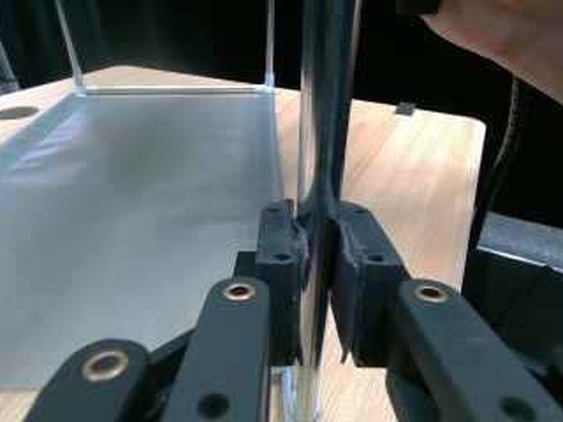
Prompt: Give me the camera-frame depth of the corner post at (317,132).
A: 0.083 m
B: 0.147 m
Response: A

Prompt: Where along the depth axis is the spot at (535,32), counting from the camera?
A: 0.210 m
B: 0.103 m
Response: A

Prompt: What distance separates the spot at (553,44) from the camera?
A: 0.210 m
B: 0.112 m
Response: A

